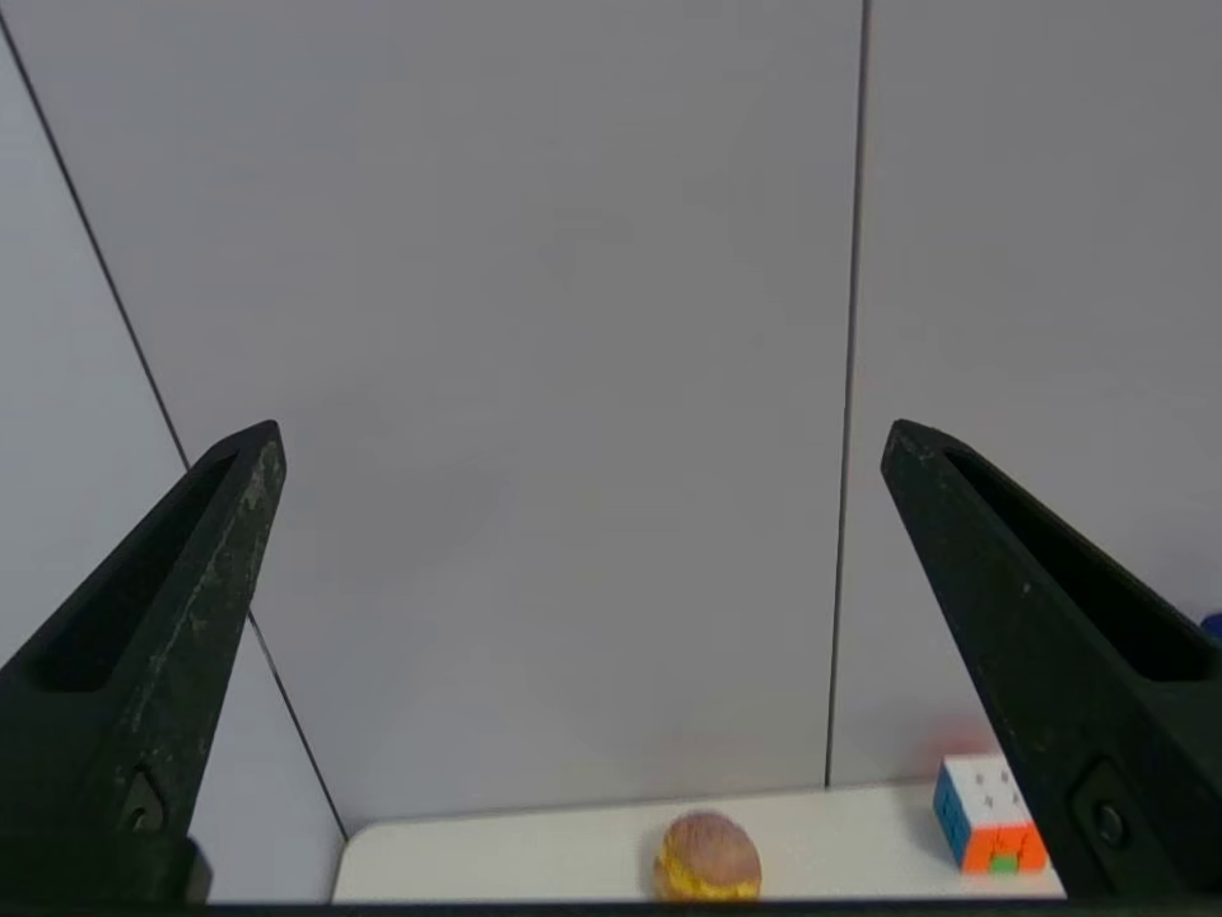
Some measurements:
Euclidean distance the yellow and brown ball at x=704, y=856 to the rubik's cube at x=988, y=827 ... 19.3 cm.
